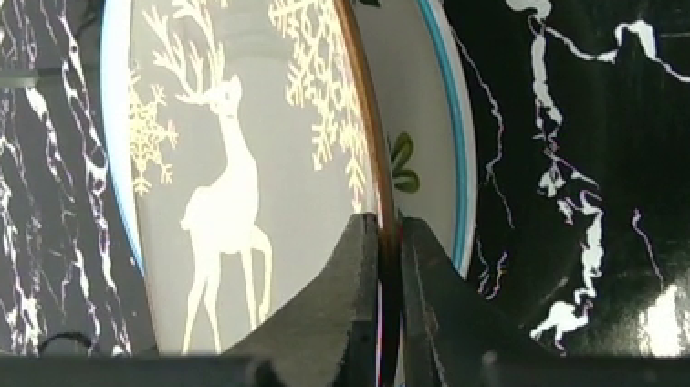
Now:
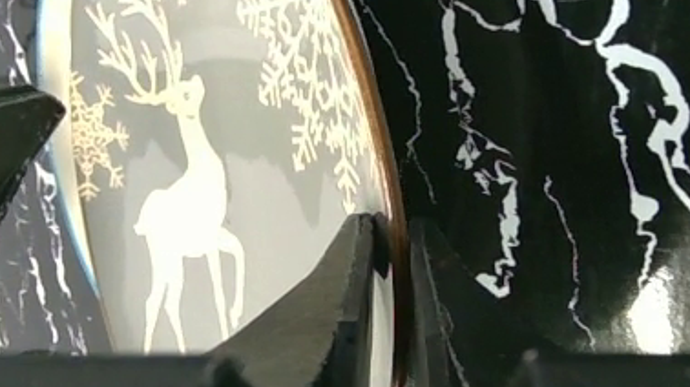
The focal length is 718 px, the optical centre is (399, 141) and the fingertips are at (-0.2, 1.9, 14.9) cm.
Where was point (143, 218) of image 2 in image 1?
[188, 214]
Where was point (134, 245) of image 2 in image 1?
[179, 240]
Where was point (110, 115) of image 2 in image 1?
[162, 114]
